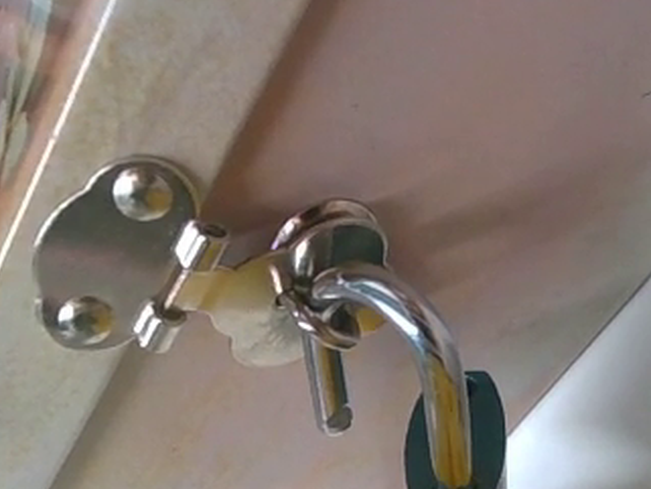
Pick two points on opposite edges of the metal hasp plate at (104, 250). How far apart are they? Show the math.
Real size ~ 1.3 cm
Opposite edges: (55, 212), (165, 288)
Apparent size = sqrt((165 - 55)**2 + (288 - 212)**2) = 134 px
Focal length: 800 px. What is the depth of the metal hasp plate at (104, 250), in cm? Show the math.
Depth = focal length * real size / apparent size = 800 * 1.3 / 134 = 7.8 cm
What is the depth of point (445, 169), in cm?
9.1
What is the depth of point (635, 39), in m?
0.09
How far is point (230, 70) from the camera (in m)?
0.07
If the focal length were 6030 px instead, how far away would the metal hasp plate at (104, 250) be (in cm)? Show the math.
Depth = focal length * real size / apparent size = 6030 * 1.3 / 134 = 58.5 cm
